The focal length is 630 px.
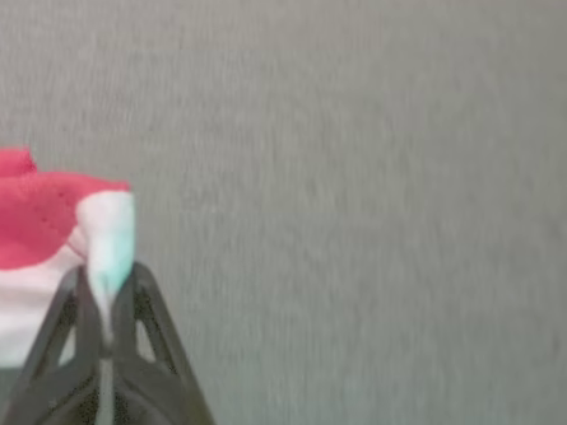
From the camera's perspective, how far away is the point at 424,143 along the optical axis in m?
0.278

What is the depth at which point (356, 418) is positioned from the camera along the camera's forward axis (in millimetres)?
201

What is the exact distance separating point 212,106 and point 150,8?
0.070m

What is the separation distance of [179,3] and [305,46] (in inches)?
2.46

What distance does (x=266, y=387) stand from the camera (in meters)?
0.198

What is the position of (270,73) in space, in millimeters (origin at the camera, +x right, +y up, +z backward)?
(-6, 60, -282)

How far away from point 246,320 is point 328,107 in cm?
10.8

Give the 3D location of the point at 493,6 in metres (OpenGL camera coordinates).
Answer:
(0.103, 0.105, -0.364)

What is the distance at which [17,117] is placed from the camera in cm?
23.1

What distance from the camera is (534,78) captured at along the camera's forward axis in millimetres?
324

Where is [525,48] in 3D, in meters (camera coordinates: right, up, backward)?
(0.110, 0.077, -0.341)

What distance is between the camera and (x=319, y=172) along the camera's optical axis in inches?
9.93

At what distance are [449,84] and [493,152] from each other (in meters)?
0.040

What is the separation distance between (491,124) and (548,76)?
0.175 ft

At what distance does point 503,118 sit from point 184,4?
0.147m

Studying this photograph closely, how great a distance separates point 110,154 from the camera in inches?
9.10

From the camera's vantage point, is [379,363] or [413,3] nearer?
[379,363]

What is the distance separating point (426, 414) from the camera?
20.8cm

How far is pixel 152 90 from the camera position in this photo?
0.843 ft
